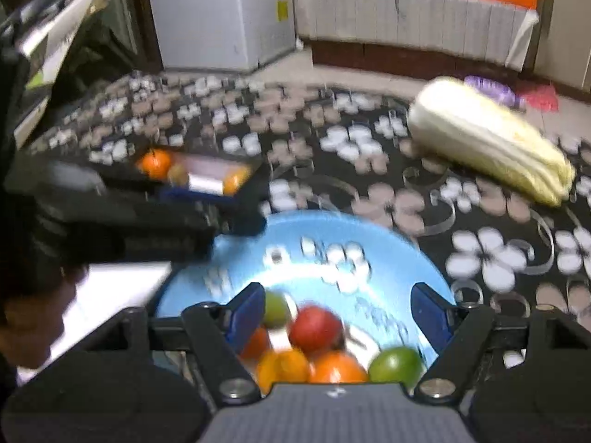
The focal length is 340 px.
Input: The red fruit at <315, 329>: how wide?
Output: 3.0 centimetres
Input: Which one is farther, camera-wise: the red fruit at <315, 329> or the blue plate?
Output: the blue plate
